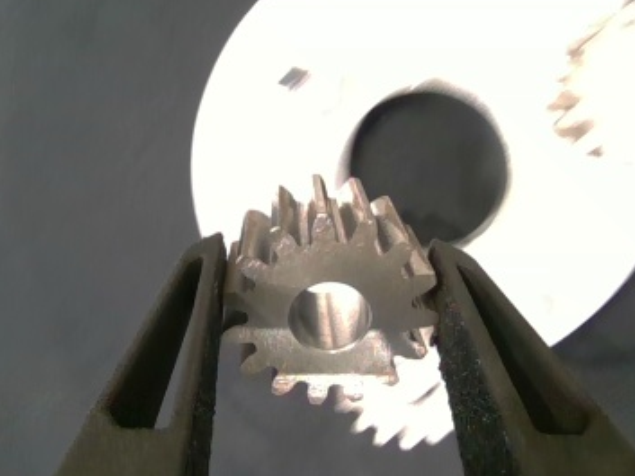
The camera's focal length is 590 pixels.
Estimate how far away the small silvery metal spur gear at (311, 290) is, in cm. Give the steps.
True span ~ 3.7 cm
Opposite edges: (225, 290), (429, 290)
Apparent span = 429 - 225 = 204 px
Distance = focal length * true span / apparent span = 590 * 3.7 / 204 = 10.7 cm
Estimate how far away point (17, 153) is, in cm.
19.0
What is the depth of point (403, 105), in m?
0.174
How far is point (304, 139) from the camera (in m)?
0.174
